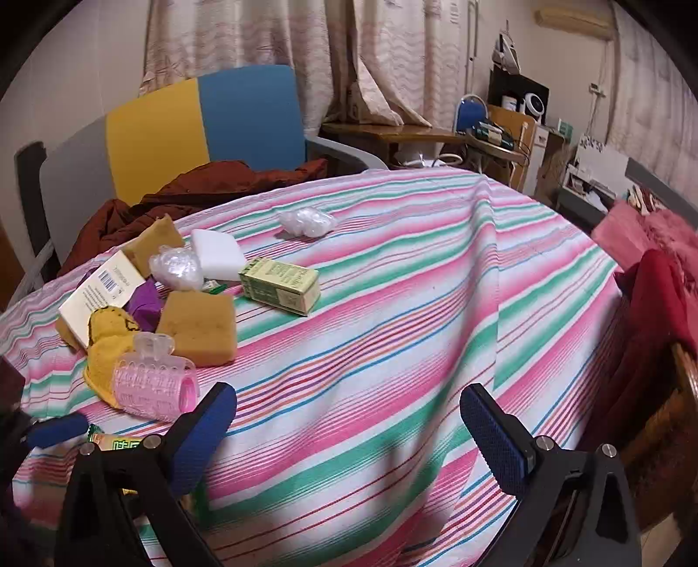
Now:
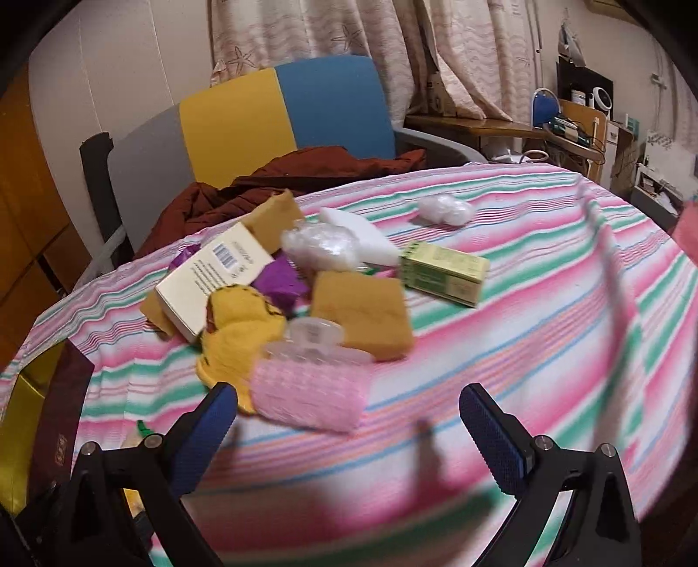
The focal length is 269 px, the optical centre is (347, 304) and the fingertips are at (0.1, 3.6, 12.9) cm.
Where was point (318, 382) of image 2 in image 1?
[152, 383]
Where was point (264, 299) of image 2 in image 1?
[125, 318]
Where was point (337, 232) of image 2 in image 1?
[185, 256]
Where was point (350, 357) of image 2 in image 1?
[172, 363]
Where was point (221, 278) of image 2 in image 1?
[104, 300]
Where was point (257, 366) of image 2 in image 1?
[117, 371]
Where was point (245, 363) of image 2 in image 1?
[110, 369]
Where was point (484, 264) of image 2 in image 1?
[312, 276]
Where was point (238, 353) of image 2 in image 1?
[105, 362]
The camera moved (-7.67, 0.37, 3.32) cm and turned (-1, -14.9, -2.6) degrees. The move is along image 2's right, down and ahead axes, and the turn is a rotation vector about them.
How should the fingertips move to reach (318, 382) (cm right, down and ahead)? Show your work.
Same point in image 1: (152, 383)
Lens distortion: too large to triangulate
Depth ≈ 13.3 cm
Right of the camera ≈ -1.5 cm
Down from the camera ≈ 4.0 cm
Offset = (right, down, depth) - fingertips = (-1.5, 4.0, 13.3) - (0.1, 3.6, 12.9) = (-1.6, 0.4, 0.4) cm
Would closing now pinch that exact spot? yes
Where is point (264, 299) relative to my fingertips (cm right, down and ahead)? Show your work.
Same point in image 1: (125, 318)
Lens distortion: too large to triangulate
Depth ≈ 16.5 cm
Right of the camera ≈ -5.3 cm
Down from the camera ≈ -0.3 cm
Offset = (right, down, depth) - fingertips = (-5.3, -0.3, 16.5) - (0.1, 3.6, 12.9) = (-5.4, -3.9, 3.6) cm
Would closing now pinch that exact spot? no
